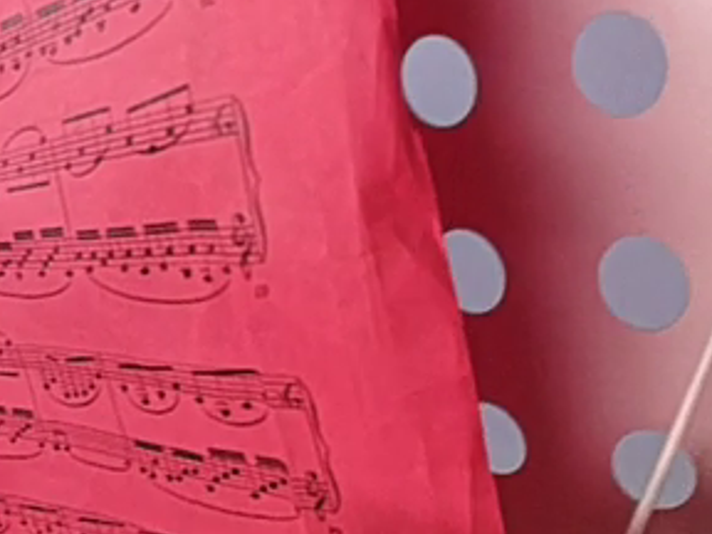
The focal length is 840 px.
How much distance separates the camera from point (100, 55)? [cm] Just the number.
=> 14.6
Need depth of point (1, 122) from the camera. [cm] Just the number.
=> 16.6
Tell me if point (119, 268) is farther away than point (35, 517).
=> No
What depth would a depth sensor at the camera report for point (619, 515)? [cm] Just the number.
=> 18.0
